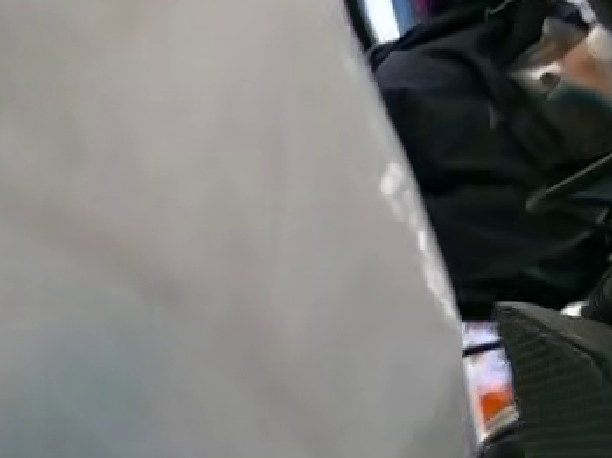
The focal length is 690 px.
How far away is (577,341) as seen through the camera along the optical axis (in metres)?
0.083

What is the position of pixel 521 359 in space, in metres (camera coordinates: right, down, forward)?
(0.031, 0.019, 0.099)

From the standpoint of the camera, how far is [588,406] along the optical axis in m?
0.077

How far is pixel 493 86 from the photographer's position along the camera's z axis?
955 millimetres

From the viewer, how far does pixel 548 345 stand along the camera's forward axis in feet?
0.294

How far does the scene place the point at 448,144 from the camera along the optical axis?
93.9cm

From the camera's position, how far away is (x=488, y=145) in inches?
36.60

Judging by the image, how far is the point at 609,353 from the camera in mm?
78

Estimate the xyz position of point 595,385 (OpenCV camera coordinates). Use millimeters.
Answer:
(32, 17, 76)

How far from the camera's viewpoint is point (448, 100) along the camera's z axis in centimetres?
96.4

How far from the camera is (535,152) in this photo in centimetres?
90.9
